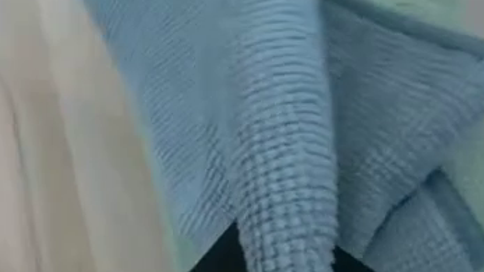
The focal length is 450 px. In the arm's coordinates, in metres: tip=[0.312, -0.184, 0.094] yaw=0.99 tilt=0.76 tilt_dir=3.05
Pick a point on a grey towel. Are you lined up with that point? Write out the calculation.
Grey towel: at (308, 96)
Where the gripper would land if lowered vertically: (335, 259)
Gap right in the image ~ 0.017 m (as if seen from straight overhead; perspective puts the point's pixel left of the landing spot)
Gap up in the image ~ 0.025 m
Image right, in the arm's axes = (cos(yaw), sin(yaw)) = (cos(0.99), sin(0.99)) = (0.549, 0.836)
Image up, in the arm's axes = (-sin(yaw), cos(yaw)) = (-0.836, 0.549)
Move = gap right * image right + gap up * image up = 0.017 * (0.549, 0.836) + 0.025 * (-0.836, 0.549) = (-0.012, 0.028) m
Goal = tip + move = (0.312, -0.184) + (-0.012, 0.028) = (0.300, -0.156) m
Length of the move = sqrt((-0.012)**2 + 0.028**2) = 0.030 m
Lined up (within 0.02 m)? 0.030 >= 0.02, so no
